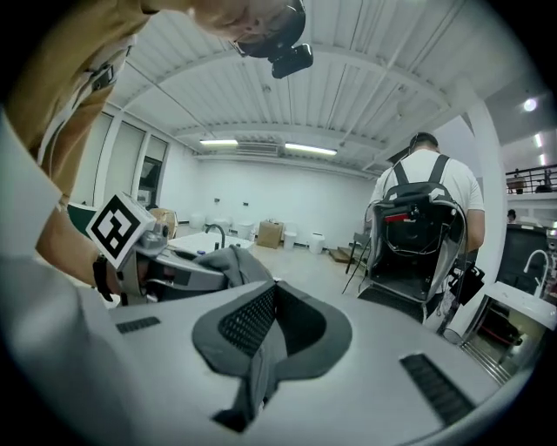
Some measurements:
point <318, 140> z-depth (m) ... 2.8
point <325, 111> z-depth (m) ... 1.8
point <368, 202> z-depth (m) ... 3.7
